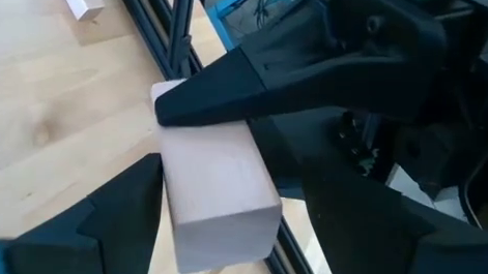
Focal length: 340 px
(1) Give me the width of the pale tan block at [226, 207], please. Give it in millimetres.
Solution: roughly 29 mm
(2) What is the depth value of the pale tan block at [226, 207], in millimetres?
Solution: roughly 89 mm
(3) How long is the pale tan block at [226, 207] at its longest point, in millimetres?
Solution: roughly 43 mm
